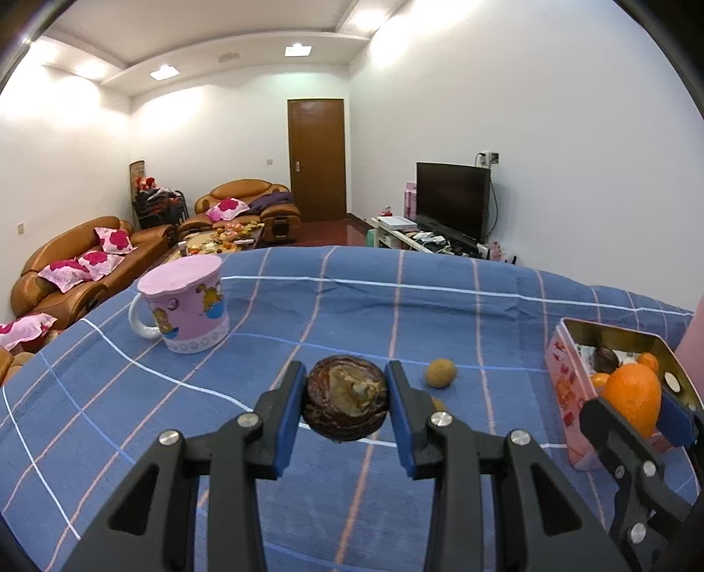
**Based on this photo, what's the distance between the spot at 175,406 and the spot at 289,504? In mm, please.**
128 mm

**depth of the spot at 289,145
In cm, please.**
357.5 cm

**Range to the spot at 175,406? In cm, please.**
18.3 cm

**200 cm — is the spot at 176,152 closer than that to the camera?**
no

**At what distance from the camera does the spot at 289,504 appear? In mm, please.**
125 mm

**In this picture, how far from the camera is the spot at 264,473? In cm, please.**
6.3 cm

